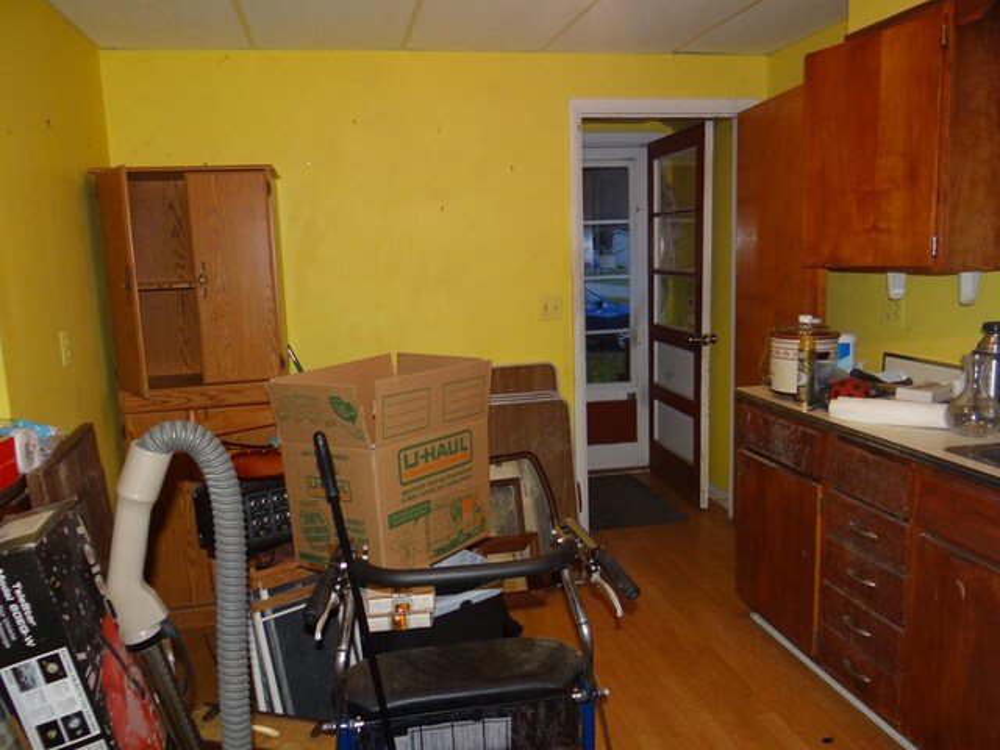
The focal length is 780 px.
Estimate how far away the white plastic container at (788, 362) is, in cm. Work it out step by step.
Opposite edges: (795, 324), (795, 395)
Physical size ≈ 24.8 cm
Apparent size = 395 − 324 = 71 px
Distance from the camera = focal length × physical size / apparent size = 780 × 24.8 / 71 = 272.5 cm
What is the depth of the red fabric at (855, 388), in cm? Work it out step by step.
Opposite edges: (828, 391), (876, 390)
Physical size ≈ 15.7 cm
Apparent size = √((876 − 828)² + (391 − 390)²) = 48 px
Distance from the camera = focal length × physical size / apparent size = 780 × 15.7 / 48 = 255.1 cm
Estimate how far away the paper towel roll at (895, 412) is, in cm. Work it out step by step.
Opposite edges: (828, 408), (948, 417)
Physical size ≈ 36.0 cm
Apparent size = √((948 − 828)² + (417 − 408)²) = 120 px
Distance from the camera = focal length × physical size / apparent size = 780 × 36.0 / 120 = 234.0 cm
